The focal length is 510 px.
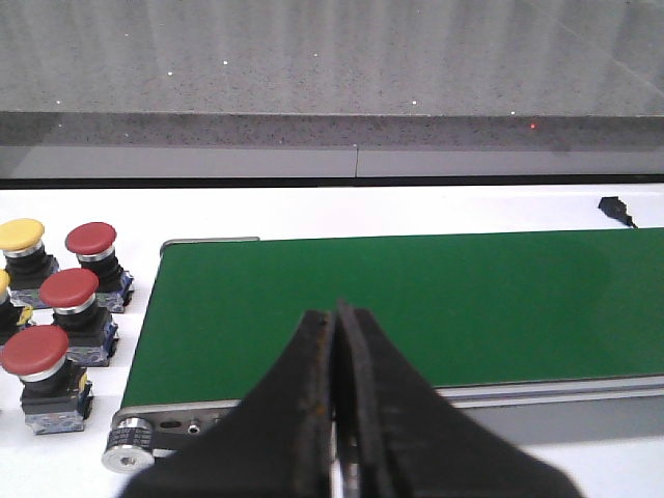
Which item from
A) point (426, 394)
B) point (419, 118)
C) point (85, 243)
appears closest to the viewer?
point (426, 394)

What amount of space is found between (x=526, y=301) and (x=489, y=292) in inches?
1.04

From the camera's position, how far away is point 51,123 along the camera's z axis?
0.551 metres

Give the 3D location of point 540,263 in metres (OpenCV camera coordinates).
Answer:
(0.165, 0.029, 0.408)

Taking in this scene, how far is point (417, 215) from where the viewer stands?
576mm

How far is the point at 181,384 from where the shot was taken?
1.015 feet

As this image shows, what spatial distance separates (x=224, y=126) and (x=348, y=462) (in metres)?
0.506

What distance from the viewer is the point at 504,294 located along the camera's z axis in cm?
37.9

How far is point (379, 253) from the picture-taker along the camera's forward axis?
412mm

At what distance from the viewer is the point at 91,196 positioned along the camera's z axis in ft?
1.920

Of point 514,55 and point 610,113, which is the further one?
point 514,55

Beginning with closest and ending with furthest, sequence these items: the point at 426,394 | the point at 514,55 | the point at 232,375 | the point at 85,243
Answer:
1. the point at 426,394
2. the point at 232,375
3. the point at 85,243
4. the point at 514,55

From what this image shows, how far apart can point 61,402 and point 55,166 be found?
0.342m

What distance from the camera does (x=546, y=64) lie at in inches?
27.44

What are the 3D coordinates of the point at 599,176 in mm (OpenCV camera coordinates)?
(334, -62, 642)

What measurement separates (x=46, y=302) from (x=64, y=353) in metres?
0.050

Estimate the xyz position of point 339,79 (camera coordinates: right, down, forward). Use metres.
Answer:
(0.009, -0.184, 0.638)

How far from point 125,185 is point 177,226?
112 millimetres

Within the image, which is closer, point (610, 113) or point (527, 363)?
point (527, 363)

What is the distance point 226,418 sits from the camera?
67mm

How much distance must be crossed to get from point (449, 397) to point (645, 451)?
16.0 centimetres

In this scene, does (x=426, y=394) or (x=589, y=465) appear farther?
(x=589, y=465)

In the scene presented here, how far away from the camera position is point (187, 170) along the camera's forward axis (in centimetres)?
60.2
